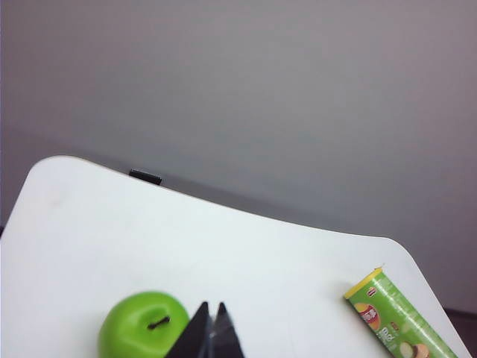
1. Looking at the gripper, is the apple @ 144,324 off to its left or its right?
Left.
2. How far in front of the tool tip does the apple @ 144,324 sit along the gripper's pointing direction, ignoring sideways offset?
12.9 cm.
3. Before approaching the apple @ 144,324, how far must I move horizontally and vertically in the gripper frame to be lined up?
Left 7.7 cm, then down 17.0 cm.
